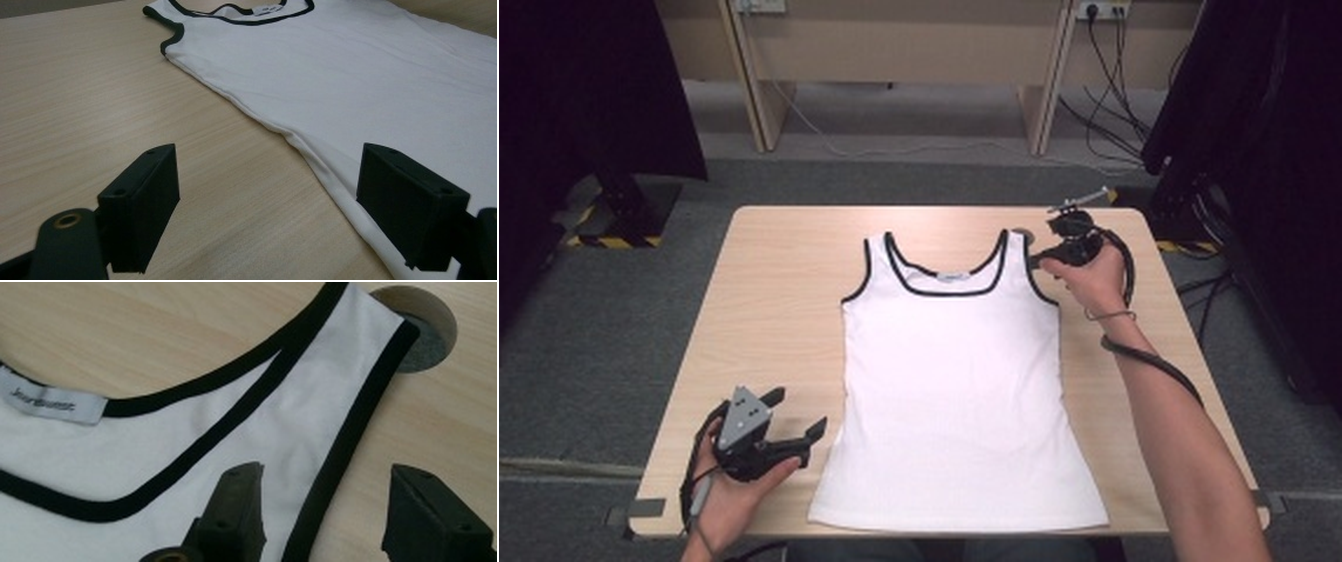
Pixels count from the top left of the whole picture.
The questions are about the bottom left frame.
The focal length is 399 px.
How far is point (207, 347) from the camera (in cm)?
19.4
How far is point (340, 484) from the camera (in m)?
0.167
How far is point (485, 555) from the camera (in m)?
0.071
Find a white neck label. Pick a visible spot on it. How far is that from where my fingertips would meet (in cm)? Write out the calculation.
Where the fingertips would meet: at (319, 491), depth: about 11.2 cm
White neck label: at (50, 394), depth: about 18.9 cm
Forward = object depth - fingertip depth = 18.9 - 11.2 = 7.7 cm
Right of the fingertips: about -12.3 cm
Down from the fingertips: about -4.2 cm
Distance = sqrt(forward^2 + right^2 + down^2) = sqrt(7.7^2 + (-12.3)^2 + (-4.2)^2) = 15.1 cm
